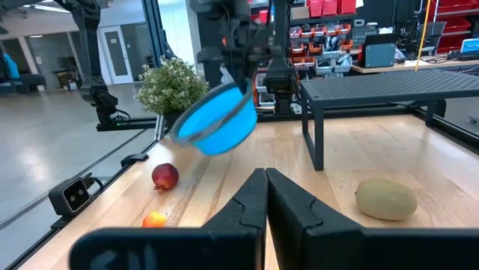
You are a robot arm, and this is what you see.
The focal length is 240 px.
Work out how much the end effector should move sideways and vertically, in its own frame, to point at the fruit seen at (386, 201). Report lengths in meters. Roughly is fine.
right by 0.18 meters, then down by 0.13 meters
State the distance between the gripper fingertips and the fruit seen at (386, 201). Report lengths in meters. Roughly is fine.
0.27 meters
